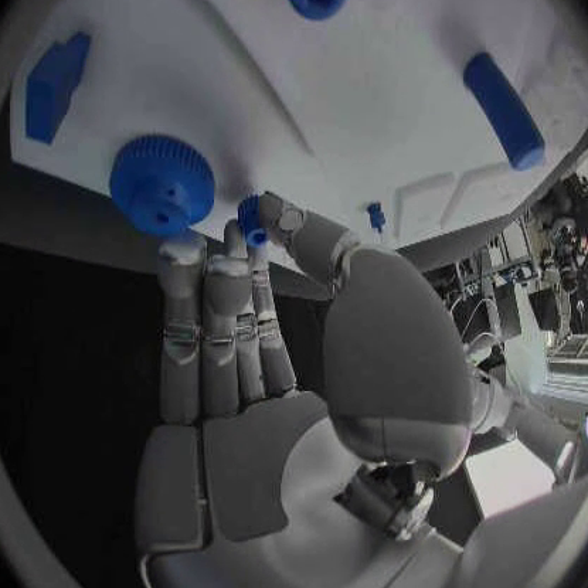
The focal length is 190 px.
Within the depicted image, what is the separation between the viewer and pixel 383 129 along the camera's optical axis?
79 mm

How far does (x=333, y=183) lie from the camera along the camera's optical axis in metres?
0.123

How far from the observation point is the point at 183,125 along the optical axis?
0.212 feet

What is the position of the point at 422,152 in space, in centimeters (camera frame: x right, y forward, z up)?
(8.4, 9.4, 7.4)

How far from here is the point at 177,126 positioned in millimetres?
64

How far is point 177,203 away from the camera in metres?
0.082

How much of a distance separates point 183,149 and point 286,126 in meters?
0.051

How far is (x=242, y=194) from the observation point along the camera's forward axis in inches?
4.74

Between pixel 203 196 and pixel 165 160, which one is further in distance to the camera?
pixel 203 196

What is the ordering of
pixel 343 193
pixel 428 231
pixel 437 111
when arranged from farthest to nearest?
pixel 428 231, pixel 343 193, pixel 437 111

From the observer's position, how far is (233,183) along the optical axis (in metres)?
0.108

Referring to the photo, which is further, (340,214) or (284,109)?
(340,214)

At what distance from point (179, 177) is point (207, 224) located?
6.9 cm

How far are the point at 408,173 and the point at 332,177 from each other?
6.0 cm

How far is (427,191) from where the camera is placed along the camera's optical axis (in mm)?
125

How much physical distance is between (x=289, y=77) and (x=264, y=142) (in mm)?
36

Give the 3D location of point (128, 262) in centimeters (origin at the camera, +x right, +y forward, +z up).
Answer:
(-19.7, 17.6, 2.7)

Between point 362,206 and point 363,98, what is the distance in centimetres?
9.7

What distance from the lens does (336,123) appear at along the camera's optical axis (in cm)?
7.5

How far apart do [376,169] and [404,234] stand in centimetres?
12.6

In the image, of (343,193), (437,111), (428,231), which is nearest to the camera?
(437,111)

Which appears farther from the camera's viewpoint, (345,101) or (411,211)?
(411,211)

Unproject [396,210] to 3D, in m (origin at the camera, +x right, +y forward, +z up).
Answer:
(0.100, 0.164, 0.065)
